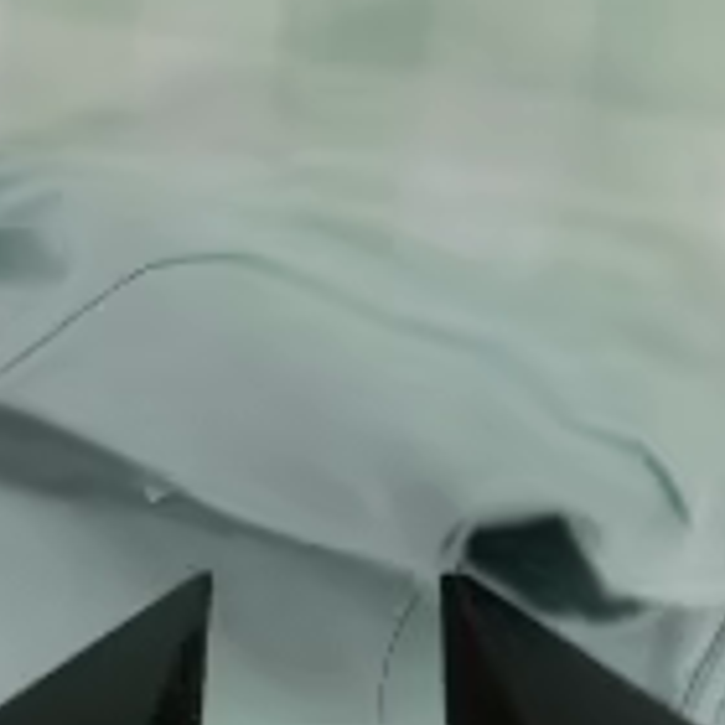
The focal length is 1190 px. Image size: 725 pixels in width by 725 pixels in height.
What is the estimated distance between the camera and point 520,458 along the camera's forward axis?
33.1 centimetres

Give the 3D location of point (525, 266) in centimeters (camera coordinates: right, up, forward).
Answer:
(4.4, 2.6, 32.4)

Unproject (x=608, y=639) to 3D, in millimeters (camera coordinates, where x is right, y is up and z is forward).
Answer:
(68, -77, 332)

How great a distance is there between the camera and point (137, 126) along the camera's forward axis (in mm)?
337

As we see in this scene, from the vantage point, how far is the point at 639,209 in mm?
311

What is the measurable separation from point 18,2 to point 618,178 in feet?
0.547

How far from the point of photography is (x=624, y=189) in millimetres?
309

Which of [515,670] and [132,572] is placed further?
[132,572]

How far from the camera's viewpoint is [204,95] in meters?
0.315

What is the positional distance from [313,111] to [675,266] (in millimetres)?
103

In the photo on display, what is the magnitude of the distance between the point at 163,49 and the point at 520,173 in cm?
10.0

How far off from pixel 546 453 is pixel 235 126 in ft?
0.409

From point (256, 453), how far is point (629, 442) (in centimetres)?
10.5

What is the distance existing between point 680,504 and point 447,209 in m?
0.101

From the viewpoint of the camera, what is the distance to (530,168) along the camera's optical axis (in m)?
0.313

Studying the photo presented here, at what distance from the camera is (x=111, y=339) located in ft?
1.132

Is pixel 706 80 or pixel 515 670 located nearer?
pixel 515 670

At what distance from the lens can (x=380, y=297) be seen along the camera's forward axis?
0.334m

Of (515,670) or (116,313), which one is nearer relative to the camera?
(515,670)

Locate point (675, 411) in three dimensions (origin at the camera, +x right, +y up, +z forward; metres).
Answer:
(0.084, -0.013, 0.321)

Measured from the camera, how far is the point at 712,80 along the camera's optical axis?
288 millimetres
